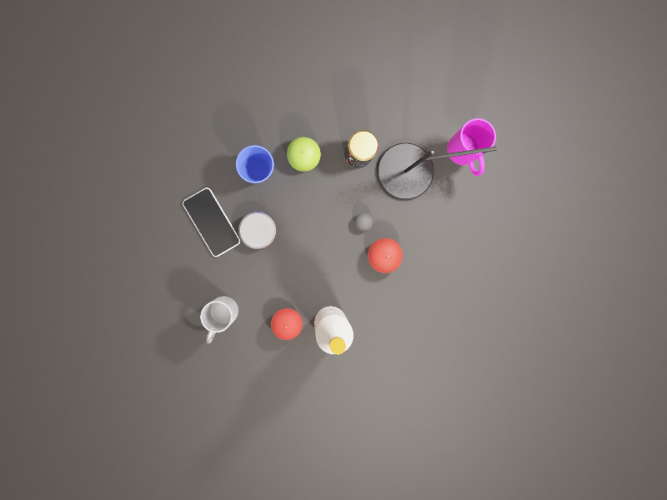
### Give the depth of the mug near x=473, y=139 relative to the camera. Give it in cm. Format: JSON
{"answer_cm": 123}

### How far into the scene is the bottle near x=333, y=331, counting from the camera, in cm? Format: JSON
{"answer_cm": 107}

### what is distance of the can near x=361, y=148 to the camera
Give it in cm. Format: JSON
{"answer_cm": 118}

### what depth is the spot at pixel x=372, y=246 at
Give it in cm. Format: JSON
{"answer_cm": 126}

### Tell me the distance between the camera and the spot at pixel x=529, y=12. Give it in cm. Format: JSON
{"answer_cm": 132}

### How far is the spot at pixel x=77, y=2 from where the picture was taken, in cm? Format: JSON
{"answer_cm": 127}

